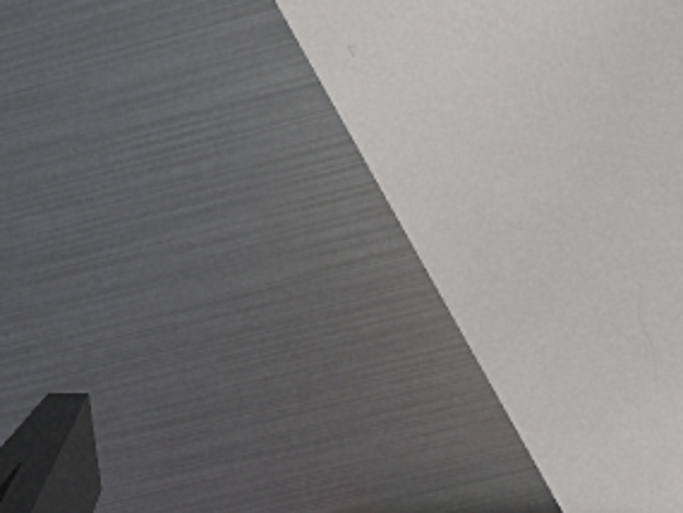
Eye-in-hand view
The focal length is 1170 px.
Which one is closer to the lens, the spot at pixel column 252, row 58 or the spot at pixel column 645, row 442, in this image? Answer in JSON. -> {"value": "spot at pixel column 252, row 58"}
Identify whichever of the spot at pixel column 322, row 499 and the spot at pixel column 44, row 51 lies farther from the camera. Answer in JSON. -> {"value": "spot at pixel column 322, row 499"}
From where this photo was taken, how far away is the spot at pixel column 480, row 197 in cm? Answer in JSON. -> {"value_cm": 20.0}
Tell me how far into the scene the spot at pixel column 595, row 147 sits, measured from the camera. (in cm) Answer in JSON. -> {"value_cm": 19.4}
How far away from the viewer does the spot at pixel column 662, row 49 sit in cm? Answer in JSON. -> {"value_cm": 18.4}
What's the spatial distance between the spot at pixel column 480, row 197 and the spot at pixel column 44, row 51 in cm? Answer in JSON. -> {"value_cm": 7.6}
